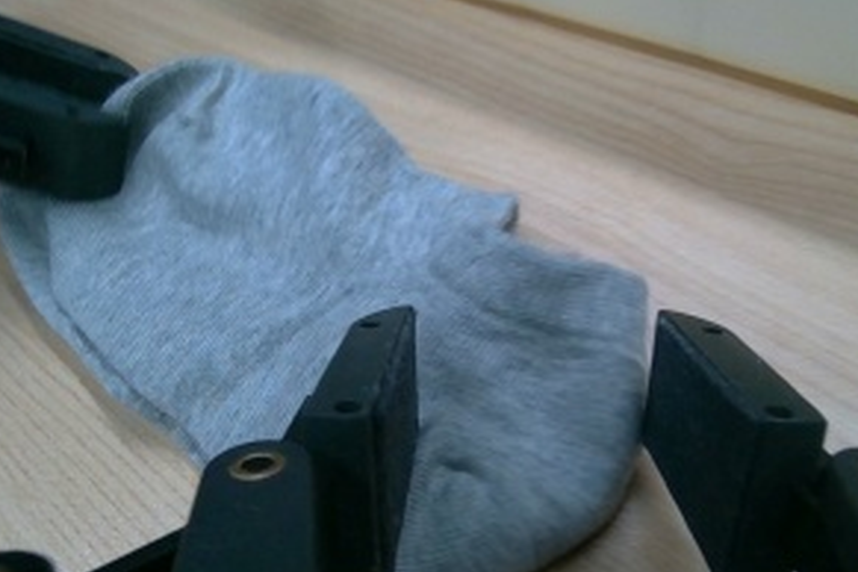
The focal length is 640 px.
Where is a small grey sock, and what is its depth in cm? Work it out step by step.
Position in the image: (278, 228)
Opposite edges: (219, 452), (455, 185)
Apparent span = √((455 − 219)² + (452 − 185)²) = 356 px
Actual span ≈ 7.2 cm
Distance = focal length × actual span ÷ apparent span = 640 × 7.2 ÷ 356 = 12.9 cm
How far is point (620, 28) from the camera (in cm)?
17.6
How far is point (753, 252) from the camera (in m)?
0.137
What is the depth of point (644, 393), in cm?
9.8
